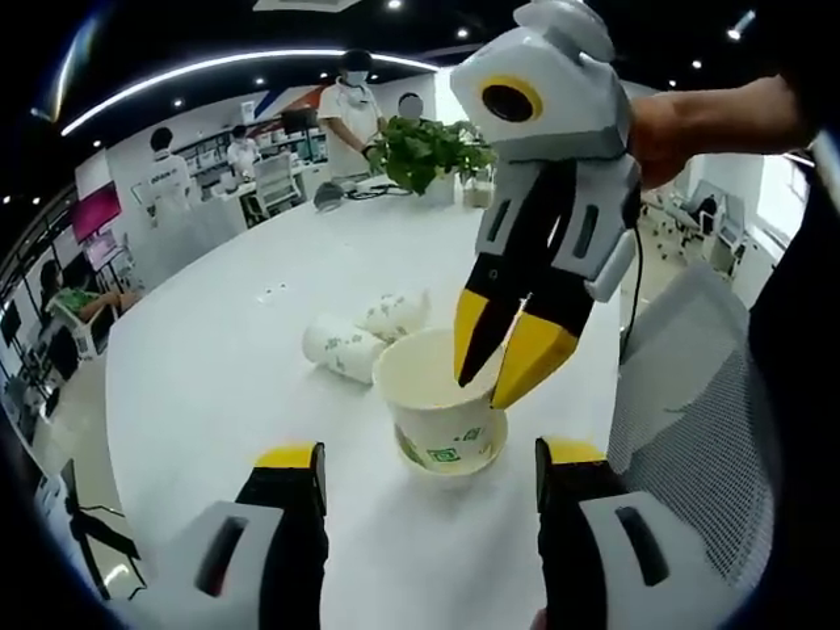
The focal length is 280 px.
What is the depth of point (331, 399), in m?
0.298
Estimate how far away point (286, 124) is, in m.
2.777
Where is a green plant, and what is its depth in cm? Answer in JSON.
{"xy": [418, 151], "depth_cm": 66.0}
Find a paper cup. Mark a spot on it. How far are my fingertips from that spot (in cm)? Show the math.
Where the fingertips would meet: at (420, 421), depth ≈ 12.4 cm
Paper cup: at (336, 347), depth ≈ 29.1 cm
Forward = object depth - fingertip depth = 29.1 - 12.4 = 16.7 cm
Right of the fingertips ≈ -9.5 cm
Down from the fingertips ≈ -1.5 cm
Straight-line distance = sqrt(forward^2 + right^2 + down^2) = sqrt(16.7^2 + (-9.5)^2 + (-1.5)^2) = 19.3 cm
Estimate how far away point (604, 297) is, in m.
0.096
